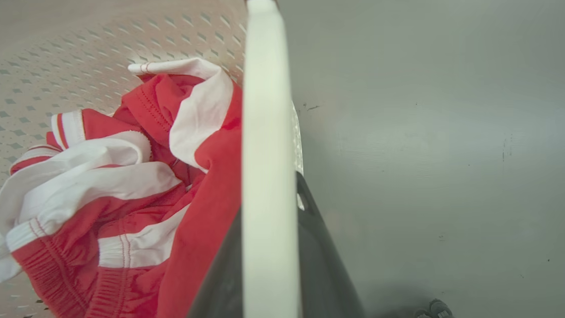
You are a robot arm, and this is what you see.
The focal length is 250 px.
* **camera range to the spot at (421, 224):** 29.7 centimeters
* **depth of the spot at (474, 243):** 27.4 centimeters
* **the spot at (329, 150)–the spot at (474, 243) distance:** 20.3 centimeters
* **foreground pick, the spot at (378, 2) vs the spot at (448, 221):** the spot at (448, 221)
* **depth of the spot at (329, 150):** 34.3 centimeters
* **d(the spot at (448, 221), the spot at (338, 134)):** 17.2 centimeters
